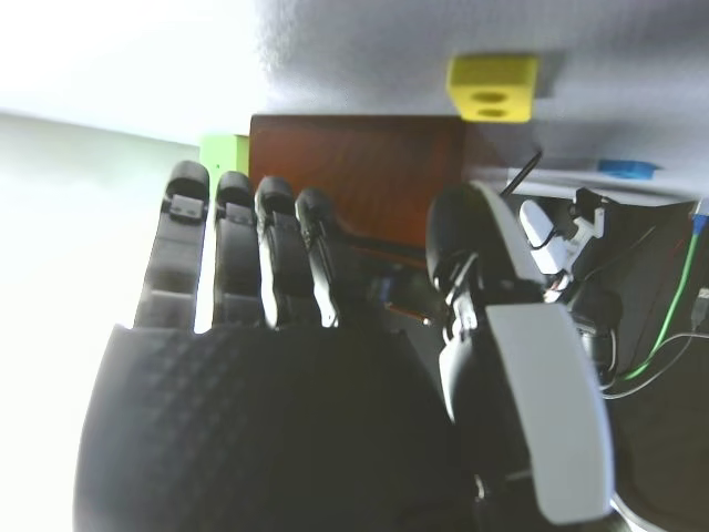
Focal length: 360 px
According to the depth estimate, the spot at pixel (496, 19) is 7 cm from the camera.
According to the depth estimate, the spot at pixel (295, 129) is 19 cm from the camera.
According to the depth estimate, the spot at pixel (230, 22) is 9 cm from the camera.
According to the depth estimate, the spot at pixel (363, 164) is 18 cm from the camera.
